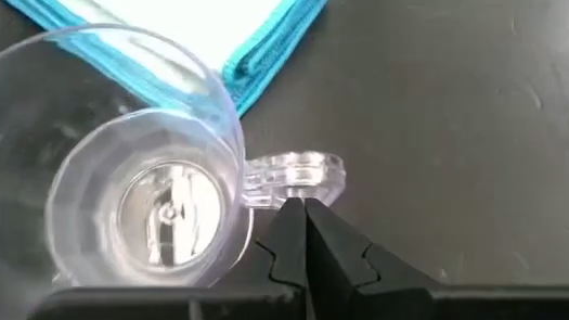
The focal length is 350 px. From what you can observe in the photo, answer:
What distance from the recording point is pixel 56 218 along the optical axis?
14.7 centimetres

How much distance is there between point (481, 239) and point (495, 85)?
0.078 metres

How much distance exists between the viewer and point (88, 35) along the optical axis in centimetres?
16.4

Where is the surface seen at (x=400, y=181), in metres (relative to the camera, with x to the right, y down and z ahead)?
(0.053, 0.010, 0.162)

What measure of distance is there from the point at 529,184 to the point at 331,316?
0.135 meters

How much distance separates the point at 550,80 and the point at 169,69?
0.188 meters

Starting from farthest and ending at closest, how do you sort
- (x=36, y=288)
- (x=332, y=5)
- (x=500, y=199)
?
1. (x=332, y=5)
2. (x=500, y=199)
3. (x=36, y=288)

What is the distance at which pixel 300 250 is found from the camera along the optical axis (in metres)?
0.073

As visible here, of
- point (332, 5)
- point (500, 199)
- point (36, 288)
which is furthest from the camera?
point (332, 5)

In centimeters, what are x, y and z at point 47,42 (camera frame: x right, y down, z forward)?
(-11.3, -5.6, 16.1)

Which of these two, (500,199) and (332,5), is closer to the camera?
(500,199)

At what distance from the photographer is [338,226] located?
0.278 ft

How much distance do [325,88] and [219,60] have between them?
55mm

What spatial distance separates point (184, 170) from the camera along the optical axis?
0.156 metres

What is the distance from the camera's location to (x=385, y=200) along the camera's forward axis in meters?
0.159

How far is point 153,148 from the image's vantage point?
15.6 centimetres

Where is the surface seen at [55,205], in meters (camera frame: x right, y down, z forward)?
(-0.099, 0.020, 0.147)

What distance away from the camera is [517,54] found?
0.603ft

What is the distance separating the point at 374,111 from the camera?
0.173 metres

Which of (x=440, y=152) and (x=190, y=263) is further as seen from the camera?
(x=440, y=152)

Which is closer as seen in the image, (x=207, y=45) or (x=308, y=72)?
(x=207, y=45)

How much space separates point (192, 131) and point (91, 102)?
0.177ft

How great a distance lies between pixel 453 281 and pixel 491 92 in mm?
94
